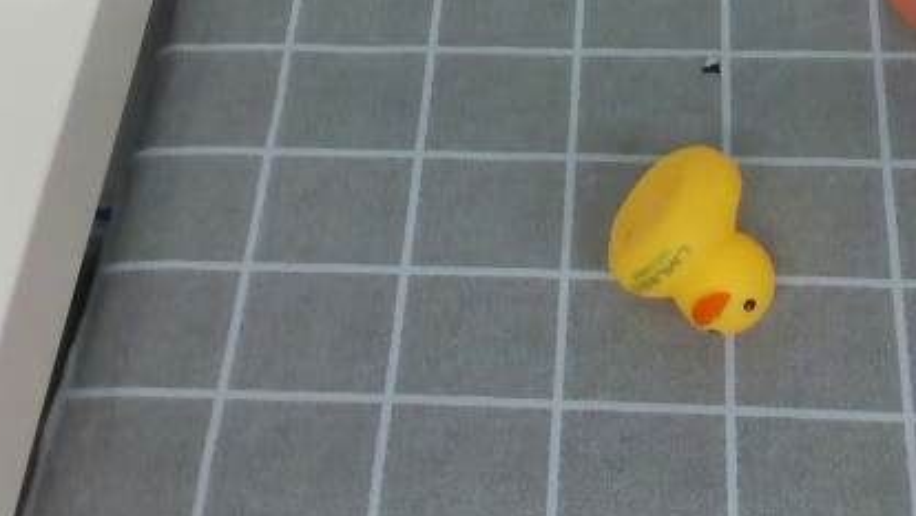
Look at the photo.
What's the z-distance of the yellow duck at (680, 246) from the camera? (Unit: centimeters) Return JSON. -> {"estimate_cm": 36.6}
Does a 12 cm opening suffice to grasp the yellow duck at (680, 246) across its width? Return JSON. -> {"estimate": true}
